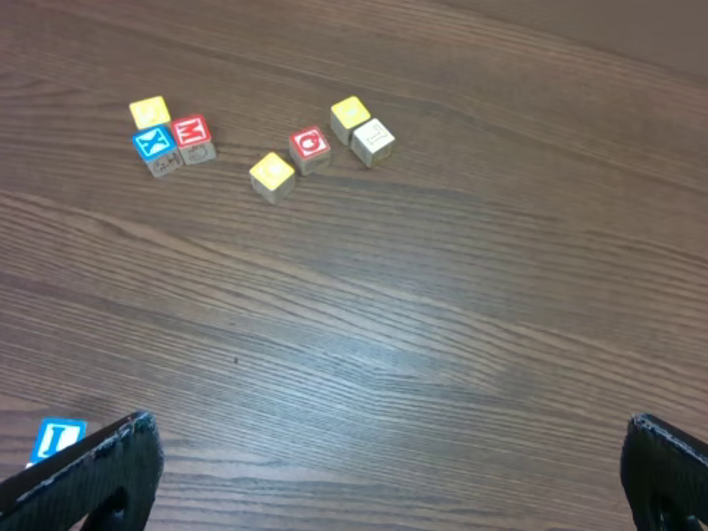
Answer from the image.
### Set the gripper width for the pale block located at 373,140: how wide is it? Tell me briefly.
3.9 cm or so.

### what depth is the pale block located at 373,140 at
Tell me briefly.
The depth is 45.9 cm.

